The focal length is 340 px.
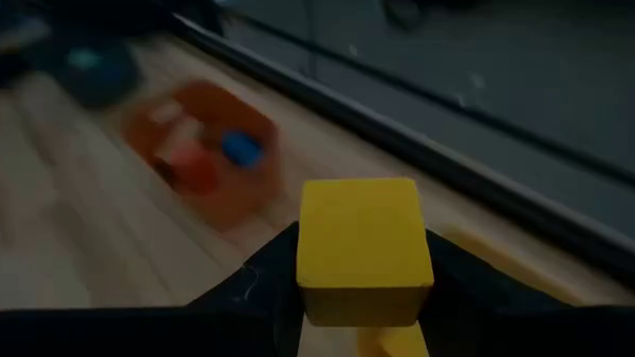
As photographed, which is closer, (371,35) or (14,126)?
(14,126)

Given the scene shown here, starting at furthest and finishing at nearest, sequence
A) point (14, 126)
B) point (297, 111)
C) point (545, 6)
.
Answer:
point (545, 6) → point (14, 126) → point (297, 111)

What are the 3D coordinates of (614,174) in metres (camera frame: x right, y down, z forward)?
(1.110, -0.014, 1.250)

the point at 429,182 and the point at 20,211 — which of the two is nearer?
the point at 429,182

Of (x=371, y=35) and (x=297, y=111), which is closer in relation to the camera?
(x=297, y=111)

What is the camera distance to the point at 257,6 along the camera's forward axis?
2.531 meters

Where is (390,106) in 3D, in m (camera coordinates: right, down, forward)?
(0.351, -0.348, 1.650)

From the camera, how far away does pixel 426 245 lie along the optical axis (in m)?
0.082

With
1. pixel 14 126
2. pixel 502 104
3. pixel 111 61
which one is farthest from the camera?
pixel 502 104

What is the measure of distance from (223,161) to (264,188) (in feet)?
0.263

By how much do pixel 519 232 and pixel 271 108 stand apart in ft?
0.949

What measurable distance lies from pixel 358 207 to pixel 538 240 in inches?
9.62

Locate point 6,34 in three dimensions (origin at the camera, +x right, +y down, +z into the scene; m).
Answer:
(-0.559, -0.260, 0.633)

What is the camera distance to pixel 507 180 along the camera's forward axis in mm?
287

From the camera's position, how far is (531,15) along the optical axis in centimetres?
197.7

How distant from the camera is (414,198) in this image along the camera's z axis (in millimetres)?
90

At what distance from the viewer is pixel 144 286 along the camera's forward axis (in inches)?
11.32

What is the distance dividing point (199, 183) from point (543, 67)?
1936mm

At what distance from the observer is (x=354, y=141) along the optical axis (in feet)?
1.182

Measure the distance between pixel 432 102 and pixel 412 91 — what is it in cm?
13.0

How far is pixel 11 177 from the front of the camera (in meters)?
0.396

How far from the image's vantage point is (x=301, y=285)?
0.255 ft

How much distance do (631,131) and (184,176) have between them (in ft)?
5.813
